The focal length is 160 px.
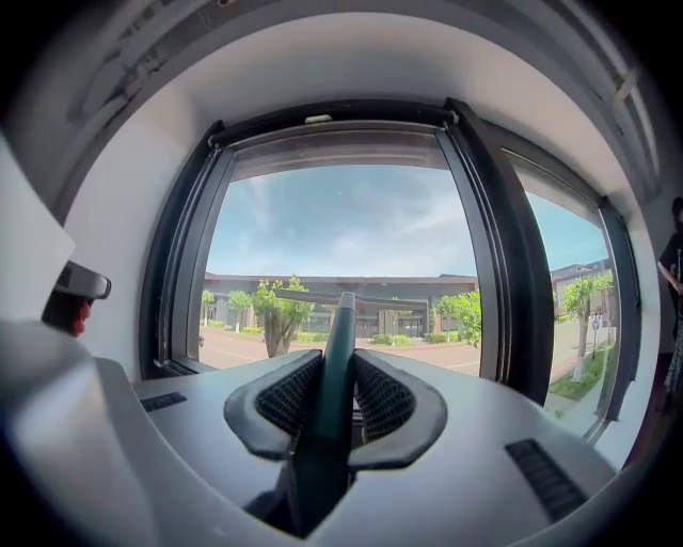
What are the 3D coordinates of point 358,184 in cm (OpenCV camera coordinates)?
(5.3, -24.0, 41.1)

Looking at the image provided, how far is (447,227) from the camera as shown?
14.02 inches

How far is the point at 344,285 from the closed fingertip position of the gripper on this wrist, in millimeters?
257

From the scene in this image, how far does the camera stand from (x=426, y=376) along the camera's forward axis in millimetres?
61

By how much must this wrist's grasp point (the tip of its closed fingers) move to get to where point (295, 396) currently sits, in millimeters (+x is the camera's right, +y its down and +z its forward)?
(-16, 13, -36)

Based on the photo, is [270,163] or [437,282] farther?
[270,163]

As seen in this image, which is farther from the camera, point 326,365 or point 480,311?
point 480,311

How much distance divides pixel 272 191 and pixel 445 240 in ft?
1.645

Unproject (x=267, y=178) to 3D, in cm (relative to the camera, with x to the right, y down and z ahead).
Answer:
(-23.1, -29.9, 45.4)

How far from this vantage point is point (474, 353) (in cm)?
28.1

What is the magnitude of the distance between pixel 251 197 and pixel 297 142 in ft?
0.856

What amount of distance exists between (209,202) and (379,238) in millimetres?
557

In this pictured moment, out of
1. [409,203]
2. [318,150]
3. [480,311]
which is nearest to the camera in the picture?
[480,311]

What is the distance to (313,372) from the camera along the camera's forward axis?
0.088 metres

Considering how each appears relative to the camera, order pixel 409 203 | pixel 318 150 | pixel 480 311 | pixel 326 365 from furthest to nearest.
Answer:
pixel 318 150 → pixel 409 203 → pixel 480 311 → pixel 326 365

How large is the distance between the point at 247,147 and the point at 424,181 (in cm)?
66.4

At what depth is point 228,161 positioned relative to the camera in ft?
1.587

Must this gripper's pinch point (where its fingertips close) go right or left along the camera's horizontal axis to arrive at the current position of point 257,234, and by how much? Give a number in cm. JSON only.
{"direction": "left", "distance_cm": 22.0}

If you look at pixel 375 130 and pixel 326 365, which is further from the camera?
pixel 375 130

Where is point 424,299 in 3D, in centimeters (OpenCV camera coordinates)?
(19.1, 6.4, 33.2)

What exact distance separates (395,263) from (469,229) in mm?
222

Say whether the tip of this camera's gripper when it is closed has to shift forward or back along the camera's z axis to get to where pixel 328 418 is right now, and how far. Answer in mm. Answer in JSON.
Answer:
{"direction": "back", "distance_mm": 41}

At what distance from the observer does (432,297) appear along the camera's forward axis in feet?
1.083

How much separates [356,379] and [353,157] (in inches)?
21.30

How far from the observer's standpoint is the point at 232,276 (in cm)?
39.6

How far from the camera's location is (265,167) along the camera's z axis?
1.536 ft

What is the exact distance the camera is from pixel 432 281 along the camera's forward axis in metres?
0.337
